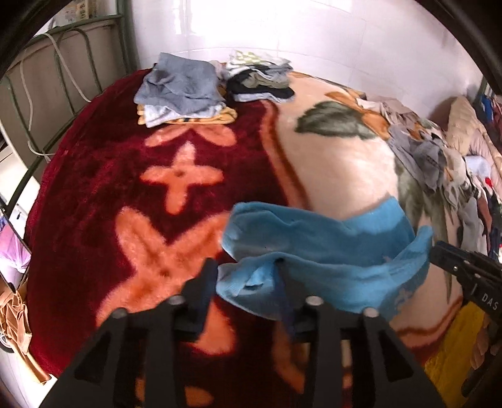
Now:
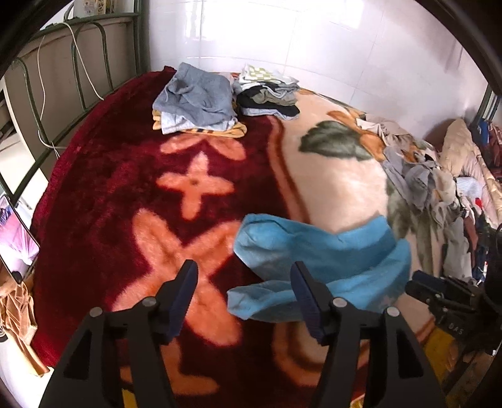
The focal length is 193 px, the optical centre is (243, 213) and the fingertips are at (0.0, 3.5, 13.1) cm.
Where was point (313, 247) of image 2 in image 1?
[316, 237]
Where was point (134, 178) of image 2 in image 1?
[117, 175]
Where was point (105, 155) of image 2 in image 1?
[90, 156]
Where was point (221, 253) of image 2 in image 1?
[210, 249]
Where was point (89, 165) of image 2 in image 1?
[75, 167]
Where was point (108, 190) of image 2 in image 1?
[92, 190]
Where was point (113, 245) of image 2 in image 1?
[95, 247]
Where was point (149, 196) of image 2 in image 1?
[132, 193]
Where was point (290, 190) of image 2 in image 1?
[287, 174]
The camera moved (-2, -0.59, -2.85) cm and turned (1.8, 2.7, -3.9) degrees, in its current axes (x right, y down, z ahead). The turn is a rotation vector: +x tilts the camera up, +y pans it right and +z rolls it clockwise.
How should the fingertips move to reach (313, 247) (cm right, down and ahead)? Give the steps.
Same point in image 1: (316, 237)
Lens distortion: small
Without the rotation = (316, 237) rotated by (-1.8, -2.7, 3.9) degrees = (304, 247)
Parallax in x = 304 - 313 = -9 px, too small to triangulate
Depth by eye: about 21.8 cm
Right of the camera: about 8.4 cm
Down from the camera: about 4.1 cm
Offset = (right, down, depth) - fingertips = (8.4, 4.1, 21.8) - (0.0, 3.5, 13.1) = (8.4, 0.6, 8.7) cm
Would closing now pinch that exact spot? no
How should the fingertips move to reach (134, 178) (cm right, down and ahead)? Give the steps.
Same point in image 1: (117, 175)
Lens distortion: too large to triangulate
Depth by eye: about 23.0 cm
Right of the camera: about -14.9 cm
Down from the camera: about -4.8 cm
Offset = (right, down, depth) - fingertips = (-14.9, -4.8, 23.0) - (0.0, 3.5, 13.1) = (-14.9, -8.3, 9.9) cm
Would closing now pinch that exact spot? no
